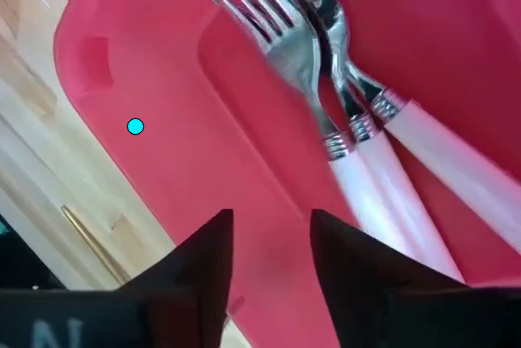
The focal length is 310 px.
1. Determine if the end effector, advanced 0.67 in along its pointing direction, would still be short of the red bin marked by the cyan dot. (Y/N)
Y
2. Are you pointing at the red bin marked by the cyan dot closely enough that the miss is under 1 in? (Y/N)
N
